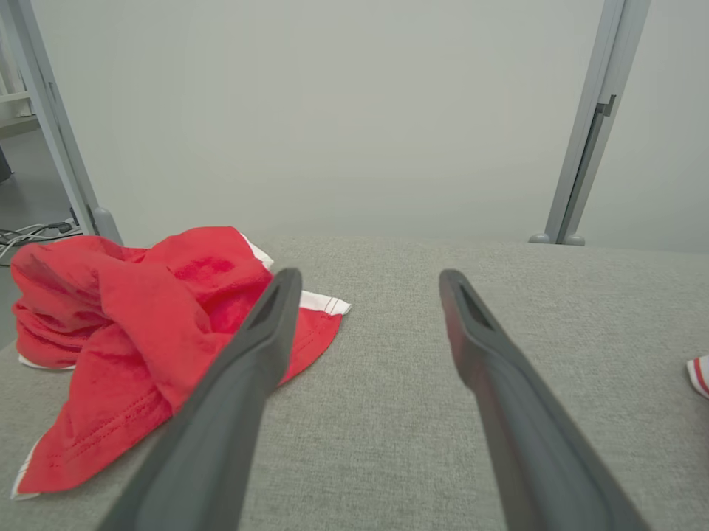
Point (439, 375) — depth, in mm? Just the number.
Answer: 242
Please estimate how far point (286, 467) lies from point (509, 293). Report lengths in mm. Just the number.
Answer: 228
Using depth, how far is point (459, 248) from the grey table at (389, 428), in mm? Just the number.
Answer: 245
Where in the image do you see the crumpled red garment, and how far from the camera (in mm)?
Answer: (131, 324), 211 mm
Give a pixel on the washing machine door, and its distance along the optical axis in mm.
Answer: no washing machine door visible
Calculate the distance from the grey post at (582, 130) to point (351, 167). Report lengths in mm. Just the number.
Answer: 410
